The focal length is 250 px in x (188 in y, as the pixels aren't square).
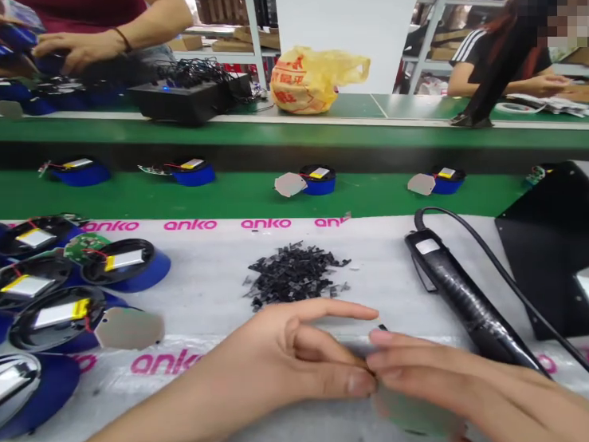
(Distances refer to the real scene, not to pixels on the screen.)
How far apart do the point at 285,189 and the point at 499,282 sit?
0.294 m

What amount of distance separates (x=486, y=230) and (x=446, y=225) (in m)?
0.058

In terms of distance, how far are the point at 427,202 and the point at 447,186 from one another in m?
0.048

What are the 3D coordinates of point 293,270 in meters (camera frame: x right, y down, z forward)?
(0.000, 0.067, 0.276)

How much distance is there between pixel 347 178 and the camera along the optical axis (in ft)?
1.387

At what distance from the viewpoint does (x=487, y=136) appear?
0.584 metres

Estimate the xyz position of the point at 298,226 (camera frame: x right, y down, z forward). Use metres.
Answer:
(0.008, 0.008, 0.334)

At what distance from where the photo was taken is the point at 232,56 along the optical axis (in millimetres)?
1468

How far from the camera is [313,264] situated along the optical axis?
0.284m

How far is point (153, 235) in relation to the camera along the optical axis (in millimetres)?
340

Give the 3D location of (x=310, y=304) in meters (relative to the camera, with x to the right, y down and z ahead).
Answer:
(0.014, 0.080, 0.196)

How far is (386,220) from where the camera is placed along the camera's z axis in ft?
1.080

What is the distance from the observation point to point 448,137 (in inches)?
23.41

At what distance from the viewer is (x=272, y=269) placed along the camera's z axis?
0.285 m

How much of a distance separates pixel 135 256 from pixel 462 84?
114.3 cm

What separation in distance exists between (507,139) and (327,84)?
0.535 metres

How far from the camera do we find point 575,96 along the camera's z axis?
1323 millimetres
